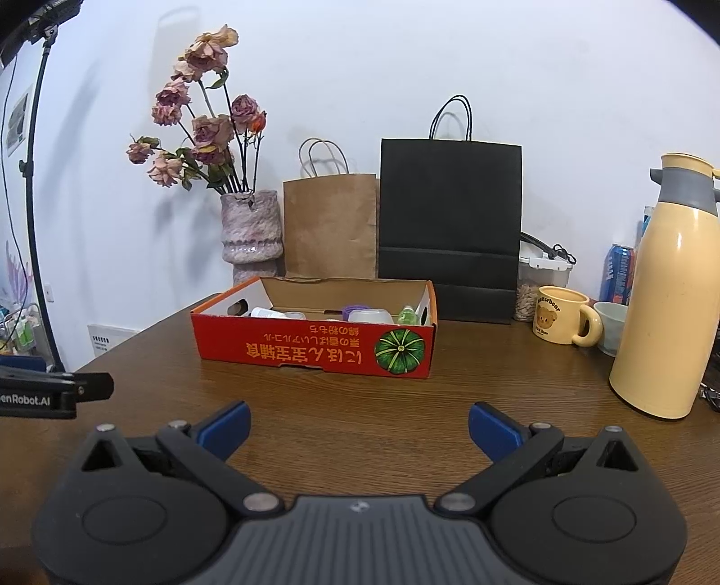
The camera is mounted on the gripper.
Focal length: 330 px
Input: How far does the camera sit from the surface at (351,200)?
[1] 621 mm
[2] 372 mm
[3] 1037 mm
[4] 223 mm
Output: 1
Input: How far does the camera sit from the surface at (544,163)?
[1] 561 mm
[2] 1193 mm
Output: 1
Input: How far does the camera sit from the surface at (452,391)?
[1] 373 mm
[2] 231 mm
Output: 1
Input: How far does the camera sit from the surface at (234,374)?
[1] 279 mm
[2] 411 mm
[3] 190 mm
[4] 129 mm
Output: 2
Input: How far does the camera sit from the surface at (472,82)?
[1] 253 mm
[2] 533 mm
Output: 2
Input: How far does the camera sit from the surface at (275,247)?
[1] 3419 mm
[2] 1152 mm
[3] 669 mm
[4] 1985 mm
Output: 3
